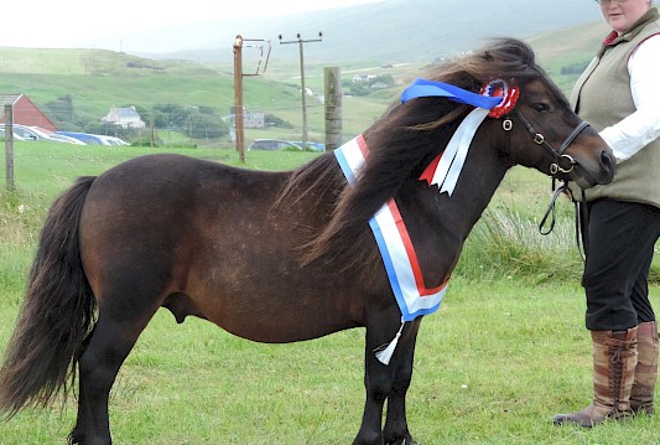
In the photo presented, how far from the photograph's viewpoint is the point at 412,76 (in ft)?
15.8

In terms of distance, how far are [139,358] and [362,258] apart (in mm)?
2884

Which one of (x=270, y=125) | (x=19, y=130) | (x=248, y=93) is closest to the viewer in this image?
(x=19, y=130)

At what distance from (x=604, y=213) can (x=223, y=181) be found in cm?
216

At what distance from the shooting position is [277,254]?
177 inches

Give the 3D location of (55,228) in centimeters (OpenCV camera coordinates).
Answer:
(-136, 3, 459)

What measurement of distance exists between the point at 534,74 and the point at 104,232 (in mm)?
2218

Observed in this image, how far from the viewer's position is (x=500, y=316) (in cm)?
800

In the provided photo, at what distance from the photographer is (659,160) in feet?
16.6

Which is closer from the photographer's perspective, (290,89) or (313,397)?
(313,397)

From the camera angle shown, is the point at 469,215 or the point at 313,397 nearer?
the point at 469,215

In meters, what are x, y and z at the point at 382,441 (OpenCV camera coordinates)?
(0.26, 1.10, 4.62)

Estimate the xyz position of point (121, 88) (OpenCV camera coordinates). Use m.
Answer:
(-13.49, -8.67, 60.25)

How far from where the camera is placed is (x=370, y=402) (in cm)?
459

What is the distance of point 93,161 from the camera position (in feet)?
50.4

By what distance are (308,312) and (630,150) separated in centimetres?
189

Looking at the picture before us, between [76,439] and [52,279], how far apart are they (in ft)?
2.83

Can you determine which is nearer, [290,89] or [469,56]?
[469,56]

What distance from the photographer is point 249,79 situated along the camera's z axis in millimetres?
67880

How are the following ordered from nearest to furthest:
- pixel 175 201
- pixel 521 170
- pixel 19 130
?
pixel 175 201
pixel 521 170
pixel 19 130

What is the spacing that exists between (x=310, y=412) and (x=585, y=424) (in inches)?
63.1

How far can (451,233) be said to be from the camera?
4.53m

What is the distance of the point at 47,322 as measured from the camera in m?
4.60
